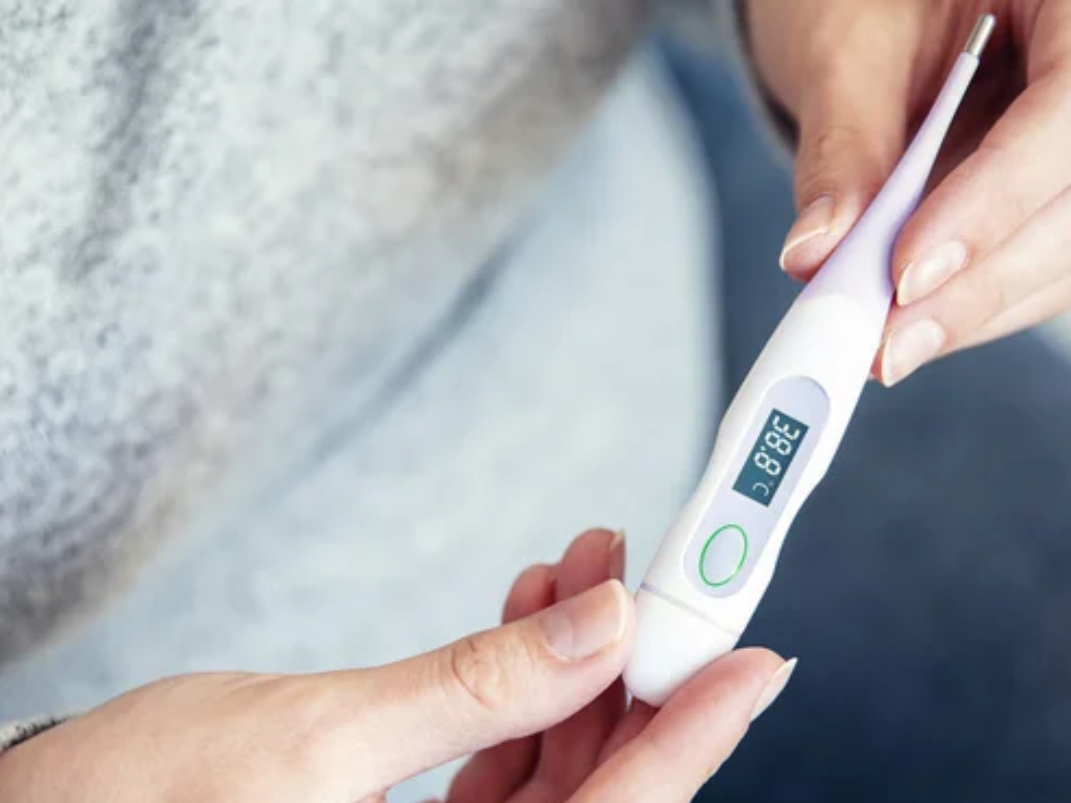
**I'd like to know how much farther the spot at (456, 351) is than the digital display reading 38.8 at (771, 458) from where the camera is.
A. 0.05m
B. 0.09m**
B

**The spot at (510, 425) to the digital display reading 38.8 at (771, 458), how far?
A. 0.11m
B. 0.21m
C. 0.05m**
A

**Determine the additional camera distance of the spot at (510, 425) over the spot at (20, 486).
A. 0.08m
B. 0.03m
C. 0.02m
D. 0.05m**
A

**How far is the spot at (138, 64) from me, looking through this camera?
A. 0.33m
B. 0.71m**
A

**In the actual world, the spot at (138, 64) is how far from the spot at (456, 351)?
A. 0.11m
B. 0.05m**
A

